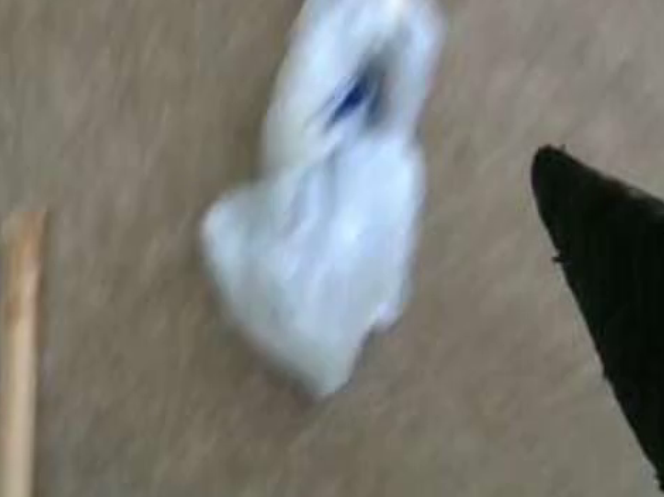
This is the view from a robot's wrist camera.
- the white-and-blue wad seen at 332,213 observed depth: 20.9 cm.
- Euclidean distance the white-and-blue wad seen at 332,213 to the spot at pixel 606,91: 12.1 cm.
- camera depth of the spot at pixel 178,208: 24.2 cm.
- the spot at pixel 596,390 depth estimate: 22.9 cm.
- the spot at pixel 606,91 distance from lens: 26.8 cm.
